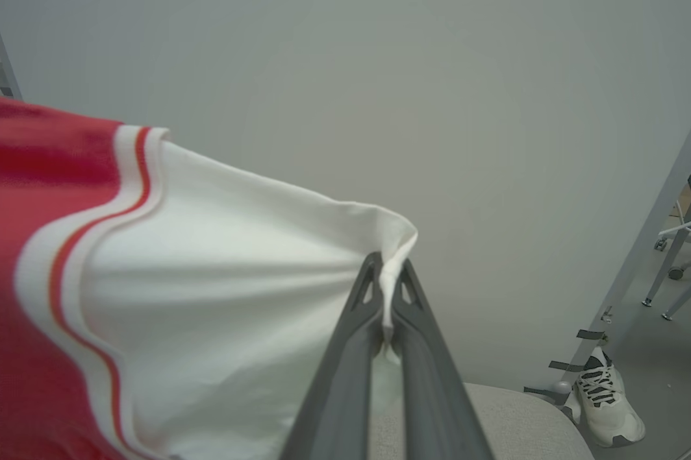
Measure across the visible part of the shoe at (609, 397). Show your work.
Physical size ≈ 10.6 cm
Edge pixels: (584, 410), (624, 391)
Apparent size = sqrt((624 - 584)^2 + (410 - 391)^2) = 44 px
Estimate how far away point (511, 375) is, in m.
0.685
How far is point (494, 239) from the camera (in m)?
0.554
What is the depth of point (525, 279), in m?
0.577
